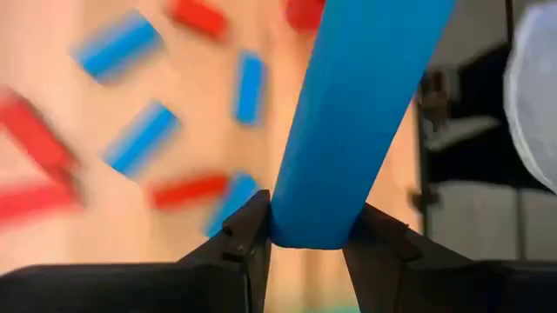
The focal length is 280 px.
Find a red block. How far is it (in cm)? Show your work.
Position in the image: (186, 190)
Edges: (153, 200), (228, 180)
Span in pixels = sqrt((228 - 153)^2 + (200 - 180)^2) = 78 px
Actual span ≈ 7.7 cm
Distance from the camera = focal length * actual span / span in pixels = 280 * 7.7 / 78 = 27.6 cm
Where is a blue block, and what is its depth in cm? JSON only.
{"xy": [376, 42], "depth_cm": 6.1}
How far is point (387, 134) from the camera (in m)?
0.07
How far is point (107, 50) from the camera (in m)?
0.26
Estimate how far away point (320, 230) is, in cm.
8.6
